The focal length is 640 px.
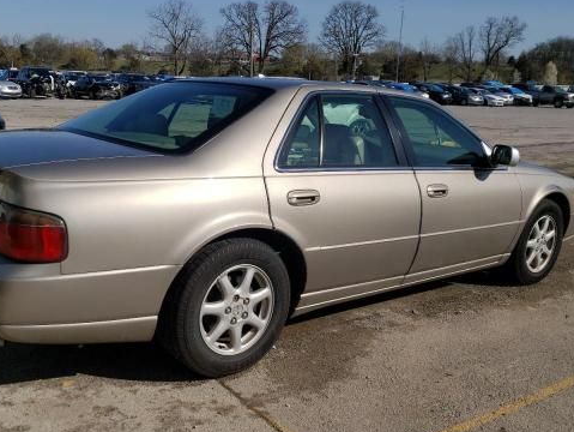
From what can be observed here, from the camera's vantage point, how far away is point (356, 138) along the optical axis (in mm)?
3851

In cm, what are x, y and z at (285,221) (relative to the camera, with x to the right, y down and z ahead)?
(-1, 3, 332)

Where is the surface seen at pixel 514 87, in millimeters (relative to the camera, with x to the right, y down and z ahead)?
(23211, -13171, 67097)

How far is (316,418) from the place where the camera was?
9.81 ft

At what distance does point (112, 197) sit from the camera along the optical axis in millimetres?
2756

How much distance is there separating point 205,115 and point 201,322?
1155 millimetres

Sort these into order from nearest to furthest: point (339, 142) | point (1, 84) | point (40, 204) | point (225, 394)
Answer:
1. point (40, 204)
2. point (225, 394)
3. point (339, 142)
4. point (1, 84)

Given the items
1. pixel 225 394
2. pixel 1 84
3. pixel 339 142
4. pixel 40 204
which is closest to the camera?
pixel 40 204

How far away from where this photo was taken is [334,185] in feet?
11.7

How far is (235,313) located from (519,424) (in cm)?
144

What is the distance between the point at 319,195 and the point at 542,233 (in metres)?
2.53

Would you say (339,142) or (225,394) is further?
(339,142)

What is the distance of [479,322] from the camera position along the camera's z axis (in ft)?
14.4

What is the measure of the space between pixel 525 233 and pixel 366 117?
1.81m

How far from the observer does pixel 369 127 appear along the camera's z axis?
3.98 metres

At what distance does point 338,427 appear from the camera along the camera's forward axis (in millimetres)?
2920

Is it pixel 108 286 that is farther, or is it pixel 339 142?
pixel 339 142

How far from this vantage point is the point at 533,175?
196 inches

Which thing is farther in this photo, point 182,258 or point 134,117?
point 134,117

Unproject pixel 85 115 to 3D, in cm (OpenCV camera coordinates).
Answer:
(-129, -64, 406)

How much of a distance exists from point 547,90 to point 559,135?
1519 inches

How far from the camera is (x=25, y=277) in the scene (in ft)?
8.53

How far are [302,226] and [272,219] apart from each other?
0.22 m
